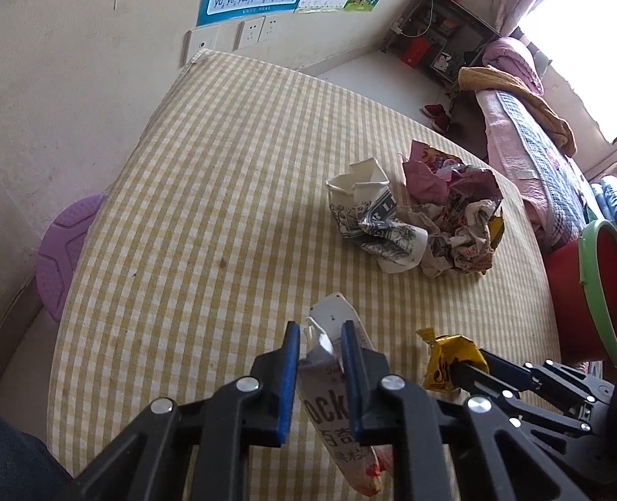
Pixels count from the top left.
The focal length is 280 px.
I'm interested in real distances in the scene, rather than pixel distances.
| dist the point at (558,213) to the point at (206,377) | 59.2 centimetres. |
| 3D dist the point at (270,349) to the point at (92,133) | 51.4 centimetres. |
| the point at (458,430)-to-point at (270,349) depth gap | 10.3 centimetres. |
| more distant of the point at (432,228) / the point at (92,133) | The point at (92,133). |
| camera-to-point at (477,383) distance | 14.8 centimetres. |
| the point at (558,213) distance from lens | 37.5 centimetres. |
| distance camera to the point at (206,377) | 14.0 centimetres. |
